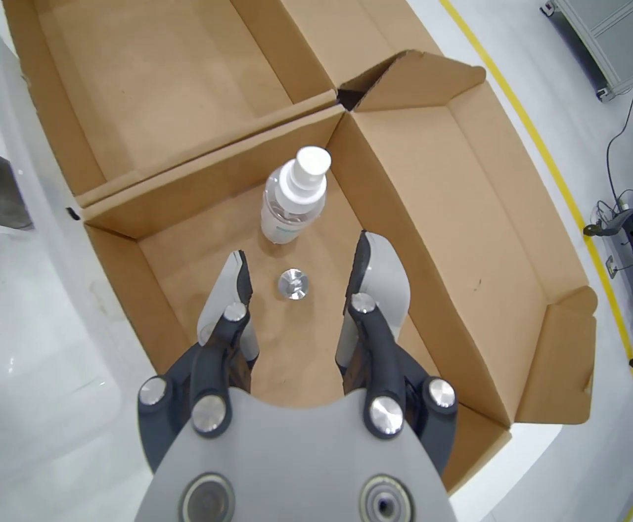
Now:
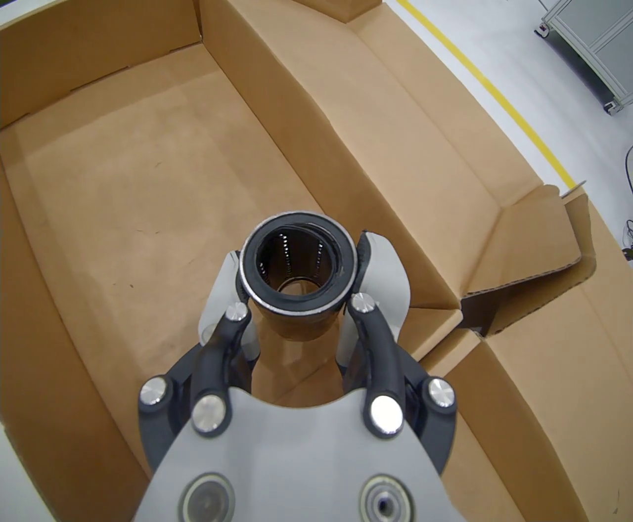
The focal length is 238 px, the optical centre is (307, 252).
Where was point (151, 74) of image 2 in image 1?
out of view
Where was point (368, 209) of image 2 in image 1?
[288, 39]
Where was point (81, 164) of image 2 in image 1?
[93, 15]
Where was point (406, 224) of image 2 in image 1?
[306, 40]
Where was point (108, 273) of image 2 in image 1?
[105, 81]
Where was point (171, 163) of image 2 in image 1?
[157, 17]
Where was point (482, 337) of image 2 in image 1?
[349, 112]
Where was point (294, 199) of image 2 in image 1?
[245, 51]
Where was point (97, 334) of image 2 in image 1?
[94, 117]
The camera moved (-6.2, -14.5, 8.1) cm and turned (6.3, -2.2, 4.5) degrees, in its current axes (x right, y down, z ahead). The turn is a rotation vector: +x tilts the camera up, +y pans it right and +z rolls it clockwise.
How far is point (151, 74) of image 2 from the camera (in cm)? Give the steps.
In image 1: out of view, so can't triangulate
Depth by eye: about 20.6 cm
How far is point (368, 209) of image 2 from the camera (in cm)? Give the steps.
In image 1: (288, 39)
Lens distortion: too large to triangulate
Depth by eye: about 15.2 cm
